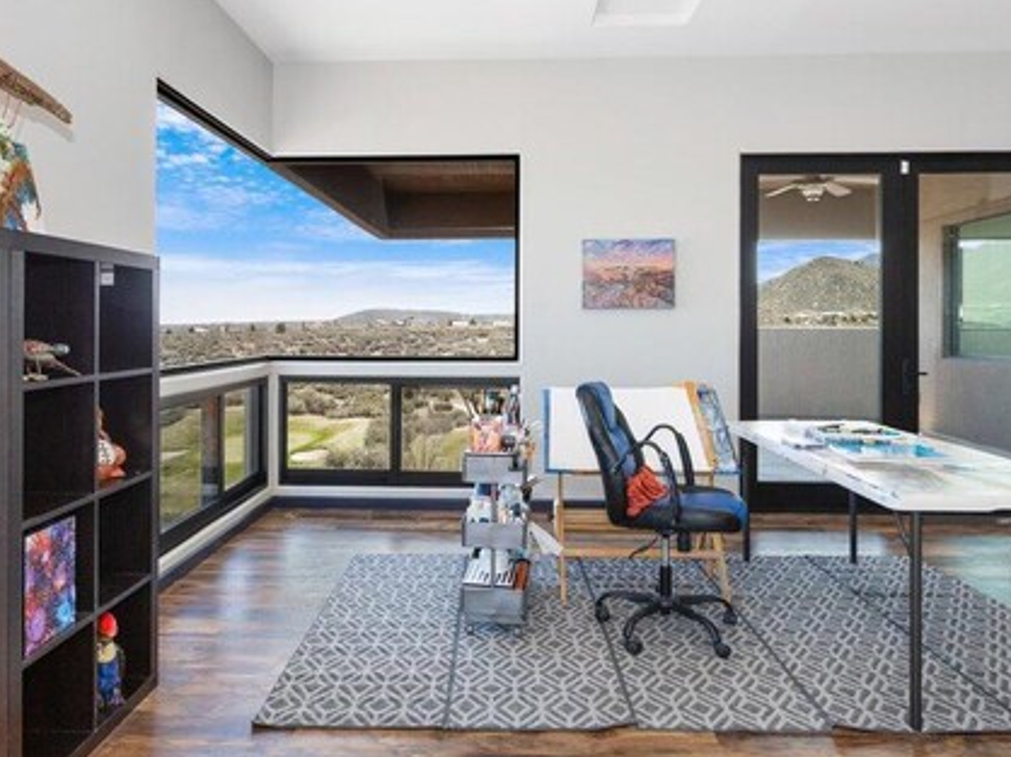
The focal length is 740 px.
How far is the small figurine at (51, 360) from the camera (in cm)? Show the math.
Endpoints: (23, 372), (79, 372)
Real size ~ 16.6 cm
Size in pixels = 79 - 23 = 56 px
Depth = focal length * real size / size in pixels = 740 * 16.6 / 56 = 219.4 cm
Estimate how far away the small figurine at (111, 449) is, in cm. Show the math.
Endpoints: (101, 408), (99, 482)
Real size ~ 25.4 cm
Size in pixels = sqrt((101 - 99)**2 + (482 - 408)**2) = 74 px
Depth = focal length * real size / size in pixels = 740 * 25.4 / 74 = 254.0 cm
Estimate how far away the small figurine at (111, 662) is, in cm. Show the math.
Endpoints: (108, 611), (107, 713)
Real size ~ 34.3 cm
Size in pixels = sqrt((108 - 107)**2 + (713 - 611)**2) = 102 px
Depth = focal length * real size / size in pixels = 740 * 34.3 / 102 = 248.8 cm
